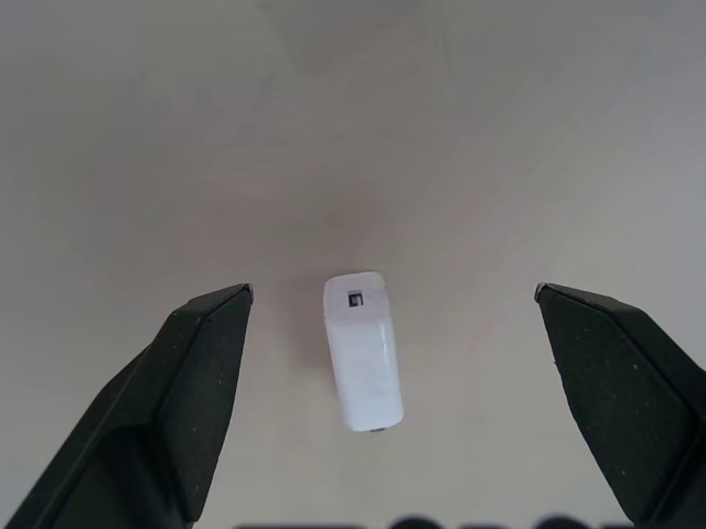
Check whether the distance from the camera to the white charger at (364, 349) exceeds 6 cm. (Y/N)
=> Y.
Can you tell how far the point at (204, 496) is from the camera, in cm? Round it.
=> 7 cm.
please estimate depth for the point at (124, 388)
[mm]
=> 62 mm.
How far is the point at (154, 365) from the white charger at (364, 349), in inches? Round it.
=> 3 in.
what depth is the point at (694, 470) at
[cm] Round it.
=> 6 cm.
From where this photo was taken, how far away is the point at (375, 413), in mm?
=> 148 mm.
